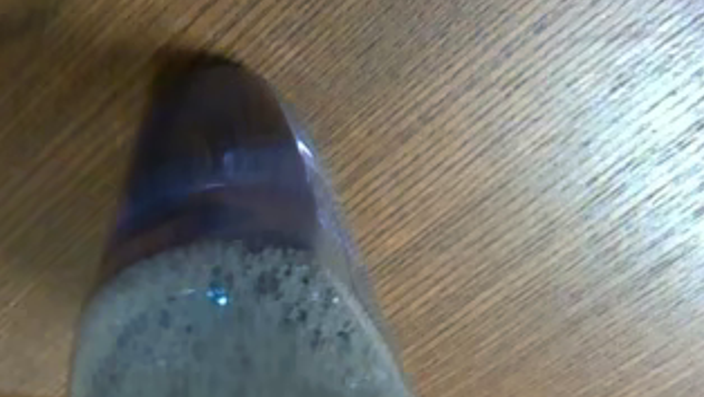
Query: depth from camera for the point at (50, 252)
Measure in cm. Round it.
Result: 18 centimeters
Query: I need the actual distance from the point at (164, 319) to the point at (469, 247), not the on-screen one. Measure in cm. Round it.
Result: 11 centimeters
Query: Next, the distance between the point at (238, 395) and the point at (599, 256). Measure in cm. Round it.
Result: 14 centimeters
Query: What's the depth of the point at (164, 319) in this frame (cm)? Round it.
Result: 10 centimeters
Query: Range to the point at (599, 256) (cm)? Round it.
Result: 20 centimeters
